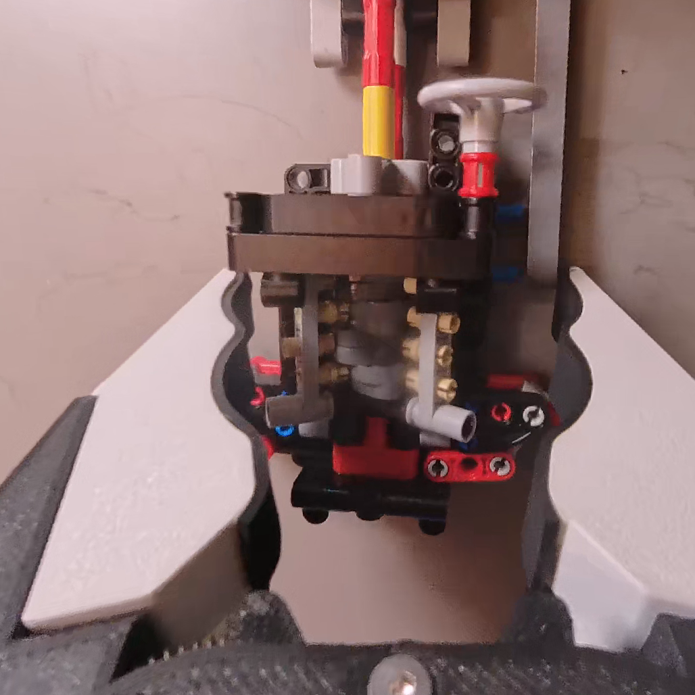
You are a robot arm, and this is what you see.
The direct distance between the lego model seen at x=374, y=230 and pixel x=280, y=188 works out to 6 centimetres.
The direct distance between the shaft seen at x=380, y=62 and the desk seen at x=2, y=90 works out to 12 centimetres.
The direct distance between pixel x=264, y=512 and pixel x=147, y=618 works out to 2 centimetres.
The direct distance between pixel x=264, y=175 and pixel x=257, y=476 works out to 11 centimetres.
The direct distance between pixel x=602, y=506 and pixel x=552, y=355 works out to 9 centimetres.
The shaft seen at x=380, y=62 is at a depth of 12 centimetres.
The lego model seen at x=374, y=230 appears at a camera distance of 11 centimetres.
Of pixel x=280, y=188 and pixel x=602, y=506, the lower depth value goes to pixel x=602, y=506.
